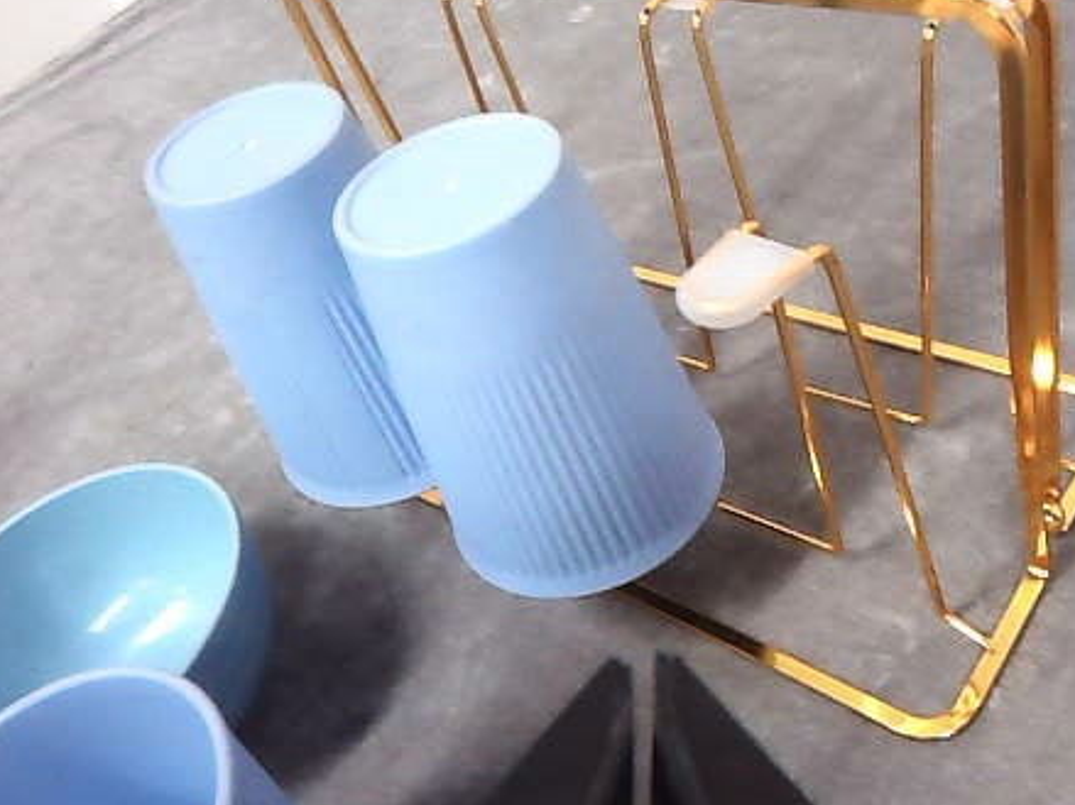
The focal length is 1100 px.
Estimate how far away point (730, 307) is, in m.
0.20
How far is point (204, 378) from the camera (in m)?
0.49
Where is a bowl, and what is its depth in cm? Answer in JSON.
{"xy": [131, 568], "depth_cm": 37.8}
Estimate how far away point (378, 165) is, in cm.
26.8
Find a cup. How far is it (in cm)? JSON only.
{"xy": [571, 444], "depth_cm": 26.9}
